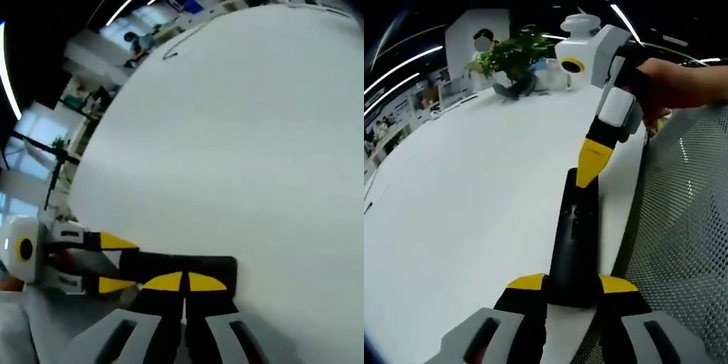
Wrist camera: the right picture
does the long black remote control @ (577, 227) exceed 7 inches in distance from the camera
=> Nope.
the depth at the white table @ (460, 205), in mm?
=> I'd say 200 millimetres.
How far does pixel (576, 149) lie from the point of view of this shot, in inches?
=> It's 9.8 inches away.
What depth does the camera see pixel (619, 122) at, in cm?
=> About 11.2 centimetres.
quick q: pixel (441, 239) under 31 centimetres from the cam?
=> Yep.
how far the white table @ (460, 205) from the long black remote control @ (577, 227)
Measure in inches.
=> roughly 6.4 inches
